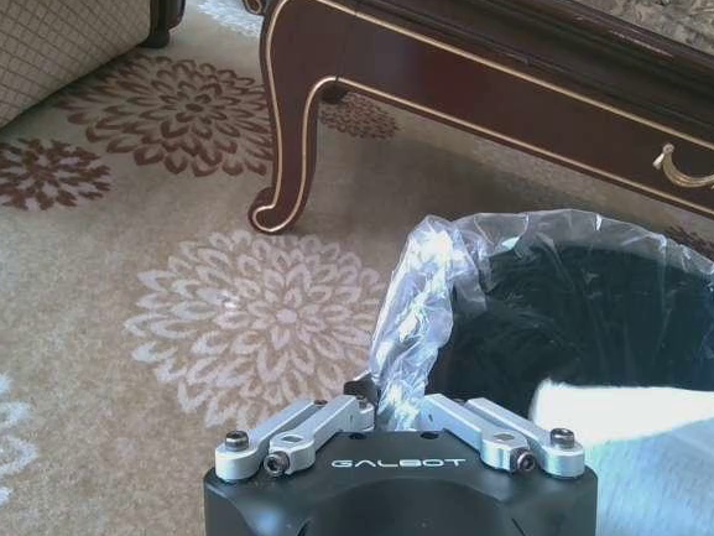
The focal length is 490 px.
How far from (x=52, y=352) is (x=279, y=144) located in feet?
1.43

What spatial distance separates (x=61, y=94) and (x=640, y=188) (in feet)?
3.68

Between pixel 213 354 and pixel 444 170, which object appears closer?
pixel 213 354

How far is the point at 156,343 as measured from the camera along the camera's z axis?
0.65 meters

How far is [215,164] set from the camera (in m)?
1.01

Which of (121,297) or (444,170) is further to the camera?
(444,170)

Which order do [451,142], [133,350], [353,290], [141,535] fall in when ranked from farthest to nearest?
[451,142] → [353,290] → [133,350] → [141,535]

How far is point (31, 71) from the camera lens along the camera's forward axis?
0.84 metres

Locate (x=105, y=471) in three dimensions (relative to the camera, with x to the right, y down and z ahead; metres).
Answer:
(-0.269, 0.217, 0.513)

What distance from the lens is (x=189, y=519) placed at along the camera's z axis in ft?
1.65

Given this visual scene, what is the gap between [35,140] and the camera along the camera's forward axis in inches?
35.02

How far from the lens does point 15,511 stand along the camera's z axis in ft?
1.51

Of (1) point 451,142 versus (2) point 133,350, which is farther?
(1) point 451,142

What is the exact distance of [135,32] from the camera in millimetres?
1178

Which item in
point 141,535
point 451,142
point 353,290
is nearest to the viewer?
point 141,535

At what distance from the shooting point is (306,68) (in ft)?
2.31

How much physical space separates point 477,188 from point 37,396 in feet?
3.50

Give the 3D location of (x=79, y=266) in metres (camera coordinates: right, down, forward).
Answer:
(-0.404, -0.001, 0.706)

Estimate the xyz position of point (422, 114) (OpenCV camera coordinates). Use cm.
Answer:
(9.7, -22.7, 72.7)

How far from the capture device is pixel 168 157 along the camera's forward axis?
3.196ft

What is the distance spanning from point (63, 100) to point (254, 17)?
97.7 cm

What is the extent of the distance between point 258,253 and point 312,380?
269mm

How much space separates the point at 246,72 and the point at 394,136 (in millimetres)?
458
